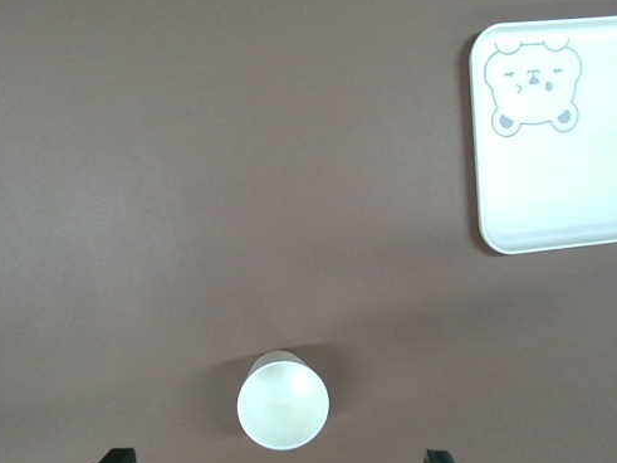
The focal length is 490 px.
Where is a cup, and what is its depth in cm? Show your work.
Position in the image: (294, 415)
Opposite edges: (249, 371), (313, 435)
Size in pixels = sqrt((313 - 249)^2 + (435 - 371)^2) = 91 px
Actual size ≈ 7.7 cm
Depth = focal length * actual size / size in pixels = 490 * 7.7 / 91 = 41.5 cm
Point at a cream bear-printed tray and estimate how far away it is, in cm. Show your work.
Position in the image: (589, 107)
Opposite edges: (587, 19), (602, 241)
Size in pixels = sqrt((602 - 587)^2 + (241 - 19)^2) = 223 px
Actual size ≈ 22.1 cm
Depth = focal length * actual size / size in pixels = 490 * 22.1 / 223 = 48.6 cm
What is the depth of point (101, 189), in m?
0.450
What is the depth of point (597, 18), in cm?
47.2
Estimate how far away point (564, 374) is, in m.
0.527
